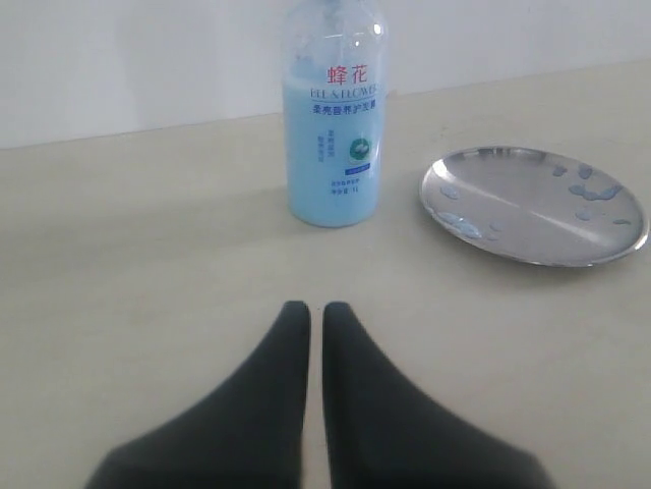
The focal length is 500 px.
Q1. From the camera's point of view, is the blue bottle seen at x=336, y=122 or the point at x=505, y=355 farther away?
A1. the blue bottle seen at x=336, y=122

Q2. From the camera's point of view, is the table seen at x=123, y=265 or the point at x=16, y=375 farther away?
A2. the table seen at x=123, y=265

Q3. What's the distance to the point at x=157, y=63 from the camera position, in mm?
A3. 590 mm

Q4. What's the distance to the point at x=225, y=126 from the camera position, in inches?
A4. 25.5 in

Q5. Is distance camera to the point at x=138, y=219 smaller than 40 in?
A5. yes

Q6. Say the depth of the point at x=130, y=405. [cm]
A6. 30.8 cm

